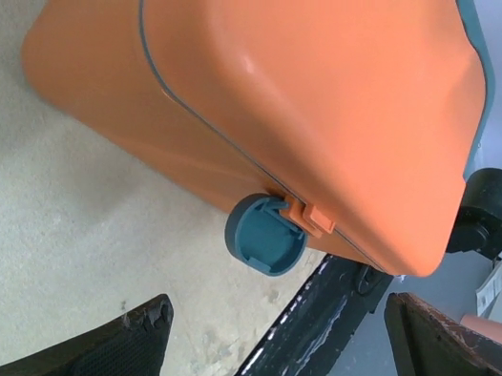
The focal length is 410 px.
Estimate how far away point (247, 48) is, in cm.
11.5
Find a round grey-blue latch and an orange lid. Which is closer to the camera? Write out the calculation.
Round grey-blue latch: pixel (264, 239), depth ≈ 19.9 cm
Orange lid: pixel (337, 85), depth ≈ 14.7 cm
Depths: 14.7 < 19.9
Answer: orange lid
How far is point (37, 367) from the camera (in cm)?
8.1
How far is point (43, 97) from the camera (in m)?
0.206
